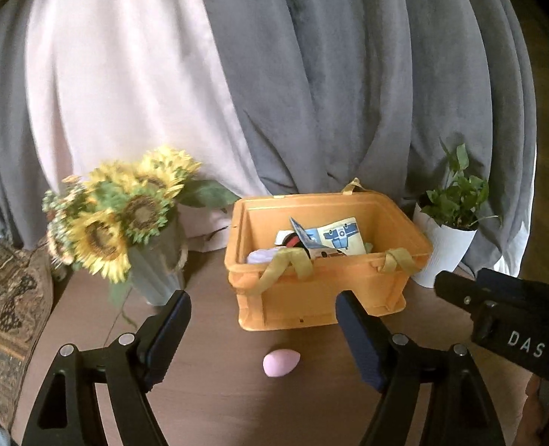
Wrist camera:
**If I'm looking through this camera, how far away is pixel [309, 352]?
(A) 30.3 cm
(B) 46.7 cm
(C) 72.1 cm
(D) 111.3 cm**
A

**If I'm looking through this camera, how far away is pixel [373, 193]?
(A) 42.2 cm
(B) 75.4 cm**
A

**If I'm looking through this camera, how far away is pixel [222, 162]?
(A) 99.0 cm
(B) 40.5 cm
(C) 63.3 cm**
B

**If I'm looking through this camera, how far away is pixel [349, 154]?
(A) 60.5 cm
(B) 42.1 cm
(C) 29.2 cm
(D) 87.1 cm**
B

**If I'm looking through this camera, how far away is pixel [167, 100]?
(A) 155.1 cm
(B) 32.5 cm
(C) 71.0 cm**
B

